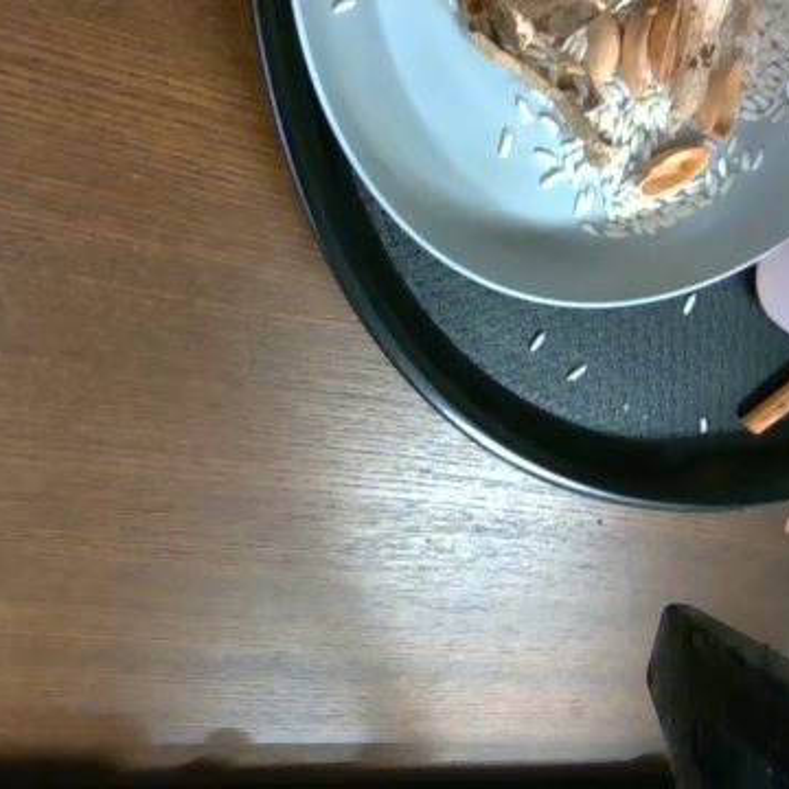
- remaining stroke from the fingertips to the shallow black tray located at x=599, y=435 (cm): 14.5
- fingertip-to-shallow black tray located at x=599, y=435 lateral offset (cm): 10.0 to the right
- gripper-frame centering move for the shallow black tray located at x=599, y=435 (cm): 10.0 to the right, 4.8 down
